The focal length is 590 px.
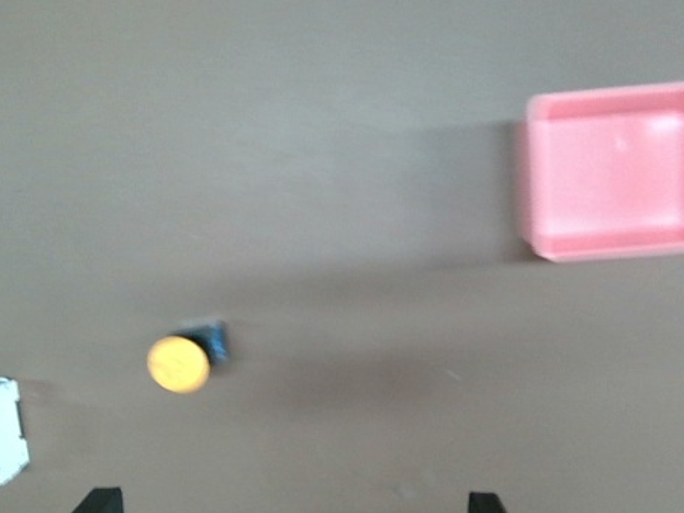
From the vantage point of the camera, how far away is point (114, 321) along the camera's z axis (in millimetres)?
476

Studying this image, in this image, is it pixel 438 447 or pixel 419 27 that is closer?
pixel 419 27

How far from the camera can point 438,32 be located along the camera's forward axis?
454 mm

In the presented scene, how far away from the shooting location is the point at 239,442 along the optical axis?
484 millimetres

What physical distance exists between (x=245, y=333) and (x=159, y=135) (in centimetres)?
17.0

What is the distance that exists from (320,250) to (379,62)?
151mm

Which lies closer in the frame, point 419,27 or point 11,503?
point 419,27

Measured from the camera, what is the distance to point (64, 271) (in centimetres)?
47.2

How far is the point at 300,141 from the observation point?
462 mm

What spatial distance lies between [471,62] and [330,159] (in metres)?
0.130

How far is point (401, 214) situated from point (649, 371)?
0.243 meters

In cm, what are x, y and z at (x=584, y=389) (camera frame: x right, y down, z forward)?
(20.1, 11.0, 47.8)

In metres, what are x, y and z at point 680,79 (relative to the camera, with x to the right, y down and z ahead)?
(0.259, -0.135, 0.455)

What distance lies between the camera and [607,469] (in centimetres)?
48.3

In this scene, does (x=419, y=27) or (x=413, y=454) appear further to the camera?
(x=413, y=454)

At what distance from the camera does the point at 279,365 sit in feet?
1.568

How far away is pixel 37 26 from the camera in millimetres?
456

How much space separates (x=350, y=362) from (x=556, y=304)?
173 mm

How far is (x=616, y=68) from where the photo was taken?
1.492ft

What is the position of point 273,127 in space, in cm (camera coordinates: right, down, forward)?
(-5.3, -9.9, 46.1)

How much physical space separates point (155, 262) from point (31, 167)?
122mm
